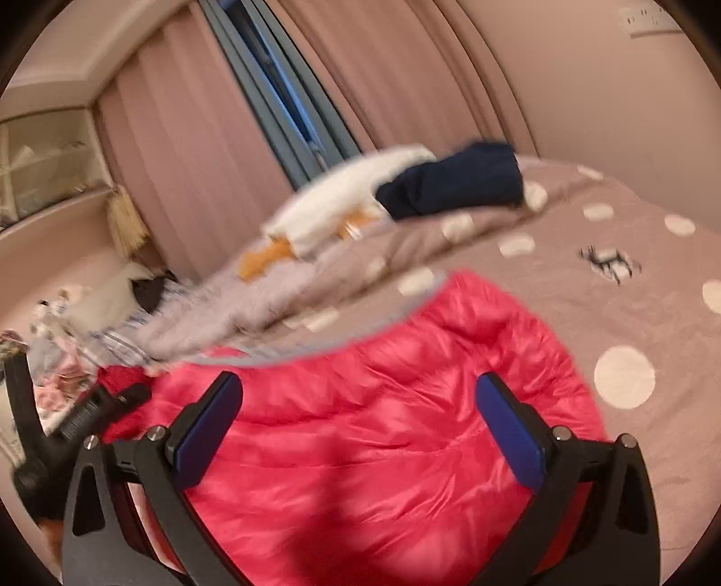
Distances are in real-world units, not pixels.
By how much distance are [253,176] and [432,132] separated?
886mm

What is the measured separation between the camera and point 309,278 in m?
0.540

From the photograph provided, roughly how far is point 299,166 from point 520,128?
109.8 cm

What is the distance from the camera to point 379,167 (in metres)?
0.686

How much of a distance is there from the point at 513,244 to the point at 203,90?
5.160 feet

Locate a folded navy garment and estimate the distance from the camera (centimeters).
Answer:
(455, 185), 49.1 centimeters

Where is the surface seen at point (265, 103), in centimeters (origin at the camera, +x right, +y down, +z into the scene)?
(-45.3, -91.0, 101.7)

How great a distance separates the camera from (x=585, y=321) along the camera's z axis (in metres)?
0.222

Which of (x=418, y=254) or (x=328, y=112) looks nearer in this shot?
(x=418, y=254)

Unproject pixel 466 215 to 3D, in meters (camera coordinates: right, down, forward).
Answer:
(0.198, -0.154, 0.489)

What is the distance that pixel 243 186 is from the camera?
1.247 m

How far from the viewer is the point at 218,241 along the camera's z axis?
4.545ft

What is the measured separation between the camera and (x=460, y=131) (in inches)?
41.68

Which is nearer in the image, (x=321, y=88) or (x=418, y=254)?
(x=418, y=254)

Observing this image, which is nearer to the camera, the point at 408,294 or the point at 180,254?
the point at 408,294

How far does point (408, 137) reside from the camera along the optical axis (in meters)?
1.090

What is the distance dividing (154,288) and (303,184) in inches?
35.99

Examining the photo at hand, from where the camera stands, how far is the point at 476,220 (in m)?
0.480
